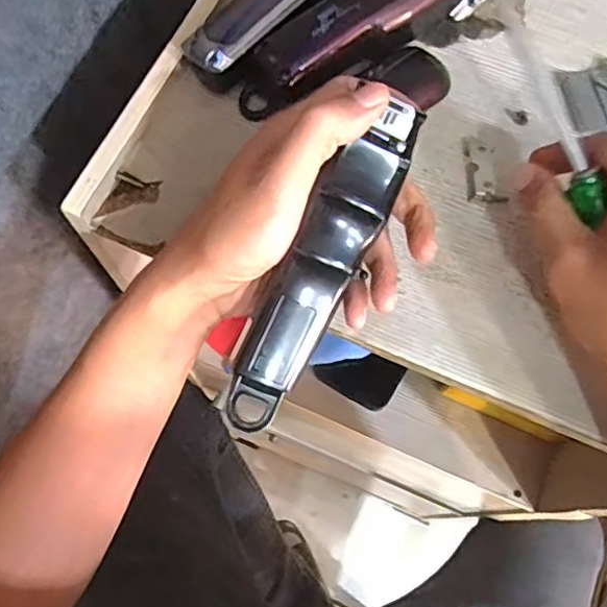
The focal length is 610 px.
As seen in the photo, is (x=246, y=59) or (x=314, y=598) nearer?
(x=246, y=59)

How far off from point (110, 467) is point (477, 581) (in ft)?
1.59

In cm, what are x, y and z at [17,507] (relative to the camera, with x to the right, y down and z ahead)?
(-15.1, 10.7, 32.3)

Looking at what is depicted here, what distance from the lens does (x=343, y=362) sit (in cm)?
58.7

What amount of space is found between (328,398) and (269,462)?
0.62 meters

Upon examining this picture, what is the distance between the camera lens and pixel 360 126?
0.894 feet

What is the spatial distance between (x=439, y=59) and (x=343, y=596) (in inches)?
37.85

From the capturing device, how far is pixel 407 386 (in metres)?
0.60

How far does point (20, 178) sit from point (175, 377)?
22.4 centimetres

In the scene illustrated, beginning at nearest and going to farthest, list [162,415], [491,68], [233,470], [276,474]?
1. [162,415]
2. [491,68]
3. [233,470]
4. [276,474]

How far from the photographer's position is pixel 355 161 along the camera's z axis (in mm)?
285

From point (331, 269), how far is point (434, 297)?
0.224ft

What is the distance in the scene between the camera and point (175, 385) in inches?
13.43

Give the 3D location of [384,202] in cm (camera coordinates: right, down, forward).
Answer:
(3.9, -4.8, 29.4)

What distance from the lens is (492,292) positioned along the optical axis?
0.34 m

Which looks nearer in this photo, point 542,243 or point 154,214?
point 542,243

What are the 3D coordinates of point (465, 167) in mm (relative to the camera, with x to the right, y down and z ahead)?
(97, -82, 369)

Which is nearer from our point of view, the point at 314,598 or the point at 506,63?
the point at 506,63

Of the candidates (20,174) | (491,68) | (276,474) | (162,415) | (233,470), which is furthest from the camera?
(276,474)

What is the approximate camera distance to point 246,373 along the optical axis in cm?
30.5

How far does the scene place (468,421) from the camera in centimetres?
58.4

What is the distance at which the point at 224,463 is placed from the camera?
77.4cm

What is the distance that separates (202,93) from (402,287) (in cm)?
17.4
